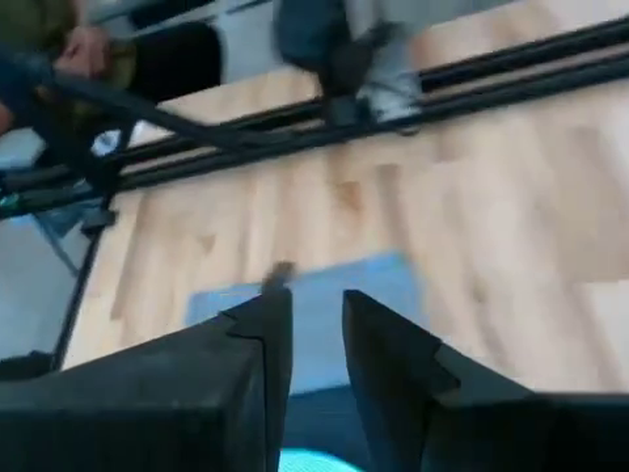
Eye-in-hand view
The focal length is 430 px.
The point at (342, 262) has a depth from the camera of 44.4 cm.
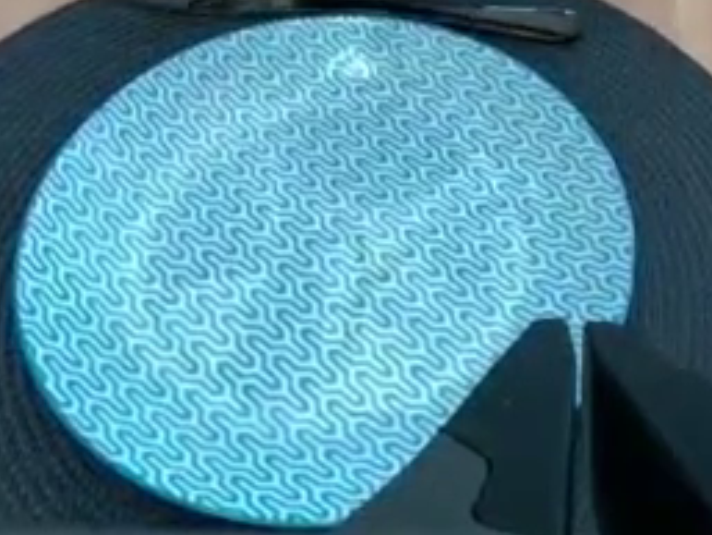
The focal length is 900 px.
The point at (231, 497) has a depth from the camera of 27.9 cm.
